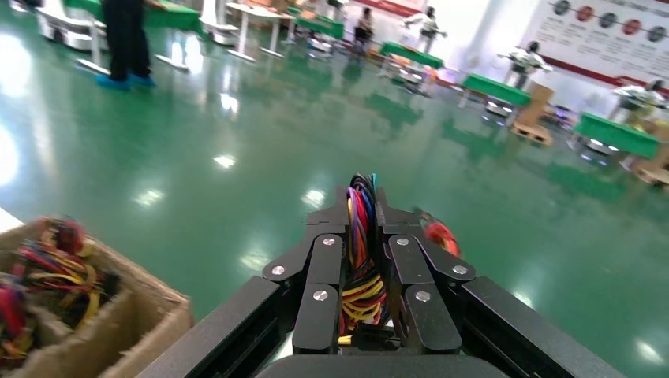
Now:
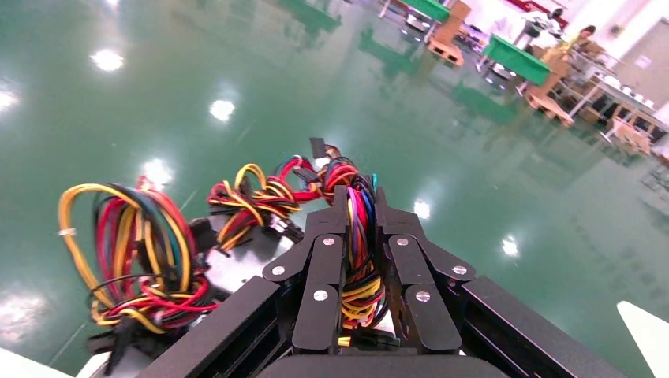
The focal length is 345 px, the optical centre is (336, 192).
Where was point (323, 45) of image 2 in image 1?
[407, 136]
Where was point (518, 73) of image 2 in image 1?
[620, 148]
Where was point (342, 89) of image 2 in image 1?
[428, 175]
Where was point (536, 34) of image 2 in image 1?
[635, 107]
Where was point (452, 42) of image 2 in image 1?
[538, 124]
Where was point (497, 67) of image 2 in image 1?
[593, 143]
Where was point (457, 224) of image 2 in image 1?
[562, 309]
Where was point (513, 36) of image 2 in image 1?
[607, 112]
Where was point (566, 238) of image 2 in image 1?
out of view
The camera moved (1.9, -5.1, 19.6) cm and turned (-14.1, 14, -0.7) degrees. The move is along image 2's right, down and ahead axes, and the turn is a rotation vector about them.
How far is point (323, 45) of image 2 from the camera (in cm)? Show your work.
In image 1: (407, 136)
Lens distortion: small
Without the rotation = (407, 136) rotated by (14.1, -14, 0.7) degrees = (325, 46)
Parallax in x = 325 - 323 = 2 px, too small to triangulate
Depth by eye ~ 352.2 cm
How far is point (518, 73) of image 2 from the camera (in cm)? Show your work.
In image 1: (620, 148)
Lens distortion: small
Without the rotation = (620, 148) rotated by (14.1, -14, 0.7) degrees = (512, 73)
Parallax in x = 512 - 518 = -6 px, too small to triangulate
Depth by eye ~ 592.3 cm
